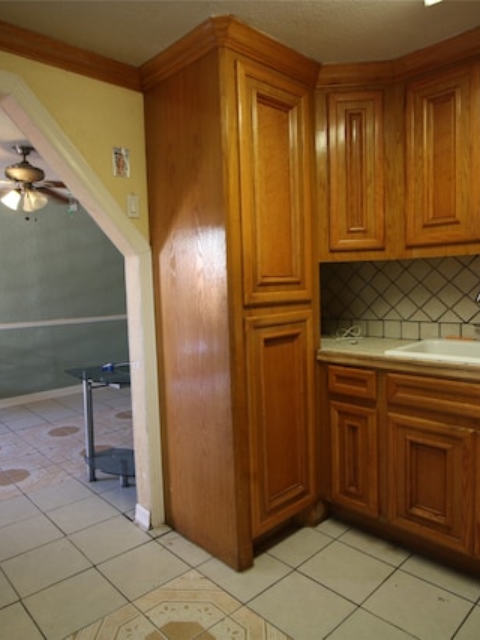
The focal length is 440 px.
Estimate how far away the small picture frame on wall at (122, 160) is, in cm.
210.9
